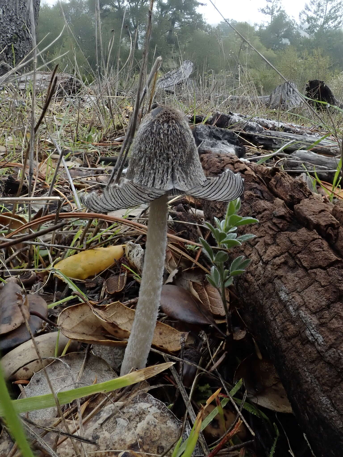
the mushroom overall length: 137mm
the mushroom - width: 79mm
